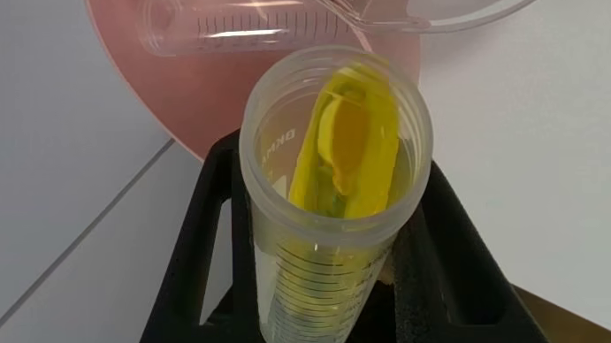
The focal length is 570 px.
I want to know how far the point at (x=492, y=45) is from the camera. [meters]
It's roughly 0.246 m from the lens.
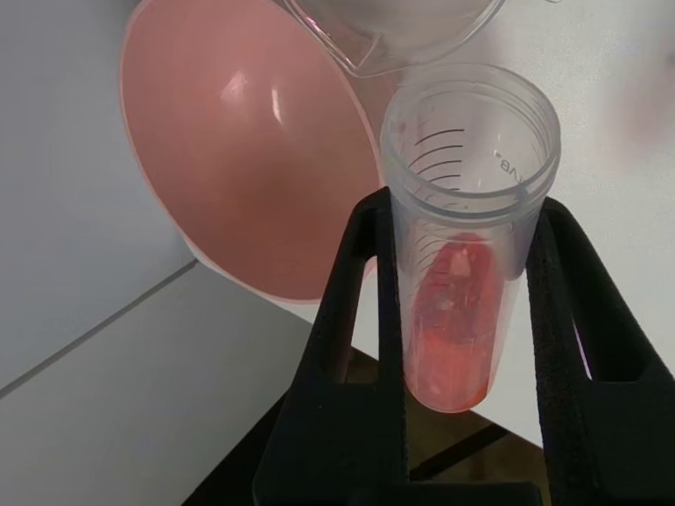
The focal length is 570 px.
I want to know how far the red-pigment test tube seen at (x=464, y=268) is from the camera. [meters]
It's roughly 0.109 m from the lens.
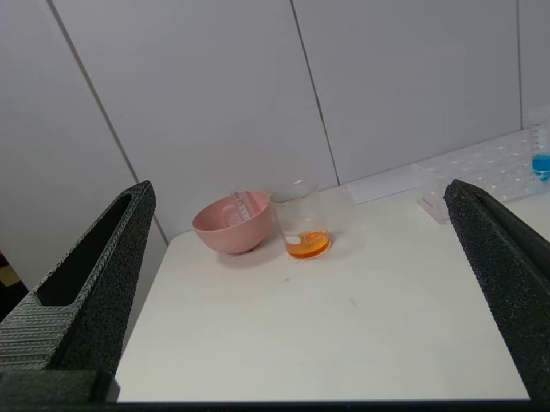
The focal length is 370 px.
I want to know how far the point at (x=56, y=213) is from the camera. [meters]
It's roughly 0.803 m from the lens.
